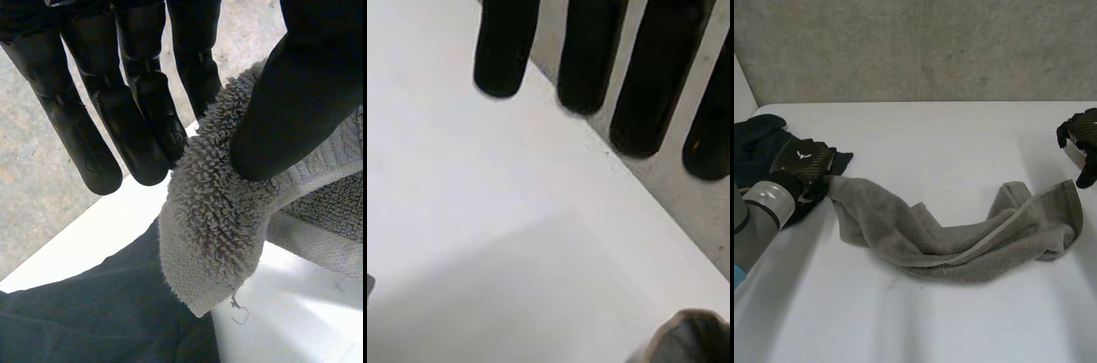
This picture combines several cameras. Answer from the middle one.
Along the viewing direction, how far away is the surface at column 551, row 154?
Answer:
About 21.7 inches.
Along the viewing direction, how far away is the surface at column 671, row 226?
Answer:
About 25.0 inches.
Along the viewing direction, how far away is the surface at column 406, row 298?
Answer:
About 12.1 inches.
